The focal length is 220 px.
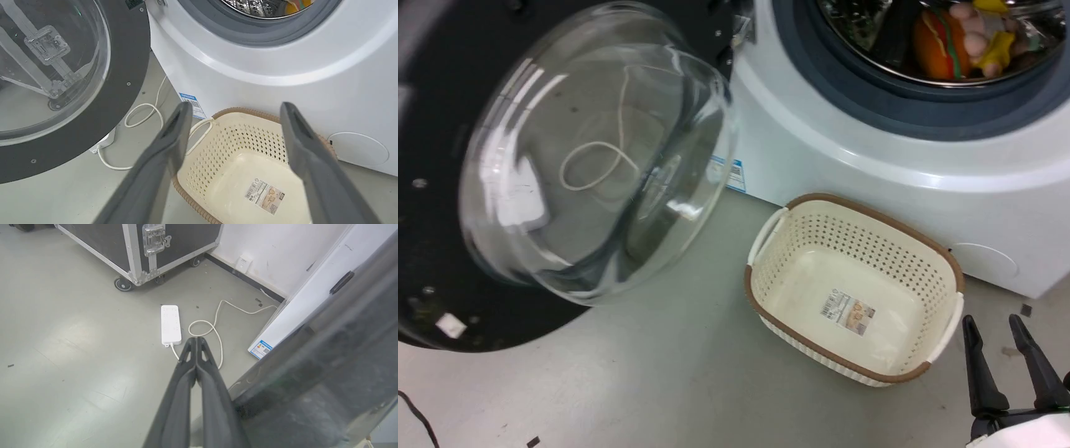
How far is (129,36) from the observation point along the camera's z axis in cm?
44.7

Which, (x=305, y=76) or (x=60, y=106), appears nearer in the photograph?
(x=305, y=76)

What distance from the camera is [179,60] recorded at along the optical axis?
0.562 meters

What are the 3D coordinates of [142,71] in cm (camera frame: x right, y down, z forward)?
(-11.9, -8.8, 48.8)

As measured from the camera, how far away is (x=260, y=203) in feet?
1.681

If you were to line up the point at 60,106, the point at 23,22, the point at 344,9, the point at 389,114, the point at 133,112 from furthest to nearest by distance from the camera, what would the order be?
the point at 133,112
the point at 60,106
the point at 23,22
the point at 389,114
the point at 344,9

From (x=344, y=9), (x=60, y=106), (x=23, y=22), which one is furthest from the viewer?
(x=60, y=106)

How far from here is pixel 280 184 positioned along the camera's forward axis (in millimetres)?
520

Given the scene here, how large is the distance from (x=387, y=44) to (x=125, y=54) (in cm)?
44.0

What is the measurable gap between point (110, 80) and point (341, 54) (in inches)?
16.43

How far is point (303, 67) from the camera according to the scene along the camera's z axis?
37.1 centimetres

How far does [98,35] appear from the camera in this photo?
41.4 cm

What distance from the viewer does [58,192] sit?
2.645 ft

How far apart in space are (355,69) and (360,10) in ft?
0.286

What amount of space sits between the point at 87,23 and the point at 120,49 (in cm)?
7.1

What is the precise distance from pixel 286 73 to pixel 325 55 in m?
0.085

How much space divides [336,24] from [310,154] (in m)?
0.299

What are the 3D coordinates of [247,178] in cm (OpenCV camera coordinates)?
(12.4, 16.9, 56.4)

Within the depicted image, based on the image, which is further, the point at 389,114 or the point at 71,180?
the point at 71,180

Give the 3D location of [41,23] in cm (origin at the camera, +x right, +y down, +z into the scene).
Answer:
(-24.5, -13.8, 36.2)

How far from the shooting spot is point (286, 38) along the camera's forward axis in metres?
0.354

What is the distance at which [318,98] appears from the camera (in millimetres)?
381
